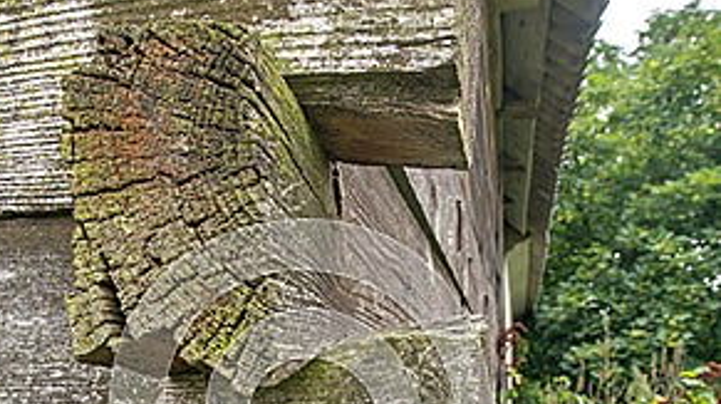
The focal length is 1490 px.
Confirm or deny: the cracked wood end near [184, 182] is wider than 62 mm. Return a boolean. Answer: true
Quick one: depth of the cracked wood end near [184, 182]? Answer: Maybe 80.1 cm.
